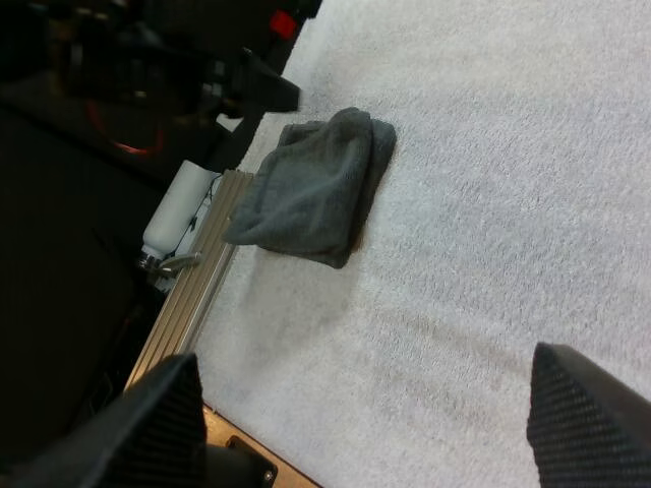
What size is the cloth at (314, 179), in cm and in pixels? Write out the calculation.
Actual size ≈ 15.5 cm
Opposite edges: (283, 252), (345, 109)
Size in the image = √((345 - 283)² + (252 - 109)²) = 156 px
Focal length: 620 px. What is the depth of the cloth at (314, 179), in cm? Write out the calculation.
Depth = focal length · actual size / size in the image = 620 · 15.5 / 156 = 61.6 cm
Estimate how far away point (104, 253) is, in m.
1.270
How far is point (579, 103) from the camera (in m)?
0.477
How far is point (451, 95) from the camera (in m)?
0.581
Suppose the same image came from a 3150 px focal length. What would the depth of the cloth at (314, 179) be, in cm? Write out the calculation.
Depth = focal length · actual size / size in the image = 3150 · 15.5 / 156 = 313.0 cm
